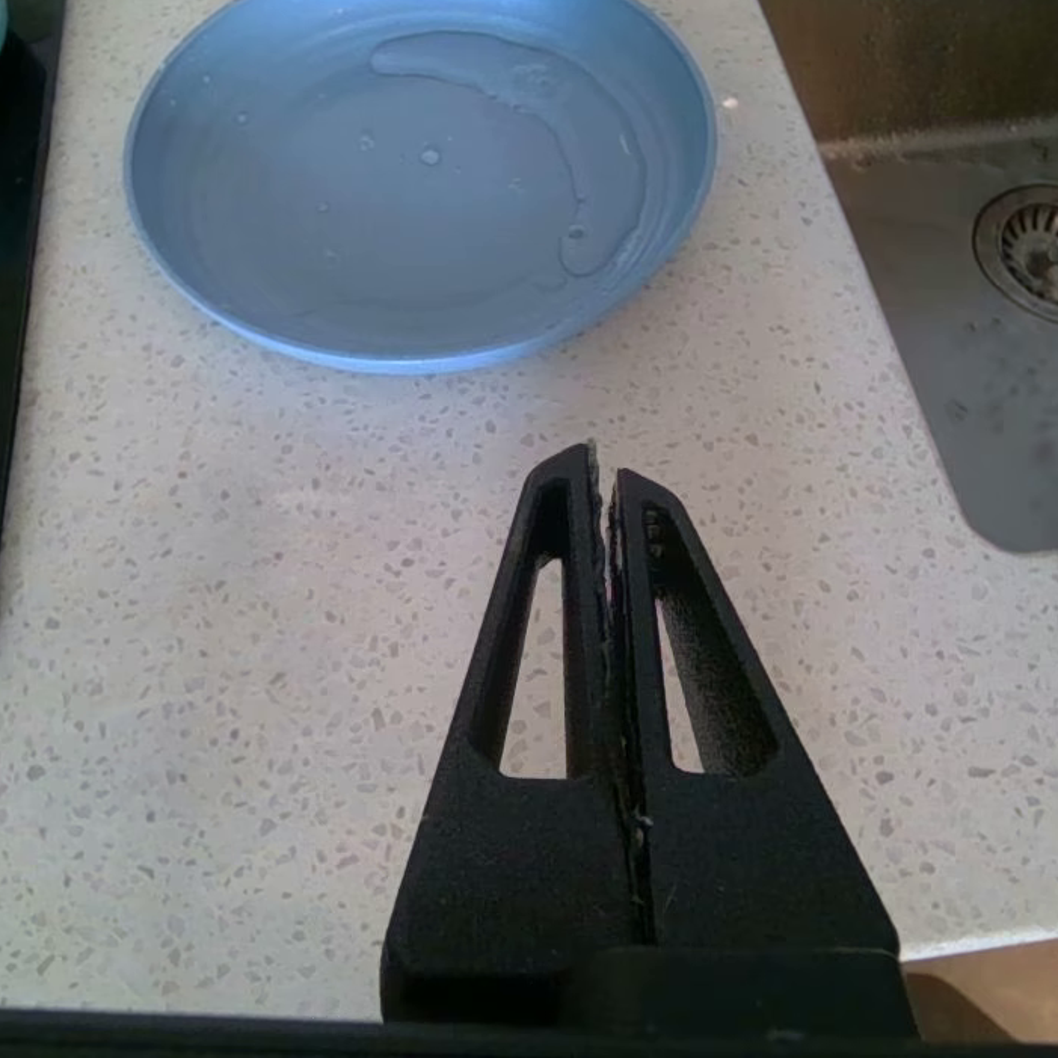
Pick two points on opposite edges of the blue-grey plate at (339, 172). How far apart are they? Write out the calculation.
Physical span: about 20.3 cm
Edge pixels: (126, 172), (713, 172)
Span in the image = 713 - 126 = 587 px
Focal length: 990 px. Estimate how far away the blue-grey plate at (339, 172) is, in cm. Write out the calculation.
Depth = focal length * physical span / span in the image = 990 * 20.3 / 587 = 34.2 cm
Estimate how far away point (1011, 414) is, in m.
0.574
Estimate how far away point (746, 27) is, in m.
0.412
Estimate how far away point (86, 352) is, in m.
0.342
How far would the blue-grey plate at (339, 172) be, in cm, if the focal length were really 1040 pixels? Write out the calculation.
Depth = focal length * physical span / span in the image = 1040 * 20.3 / 587 = 36.0 cm
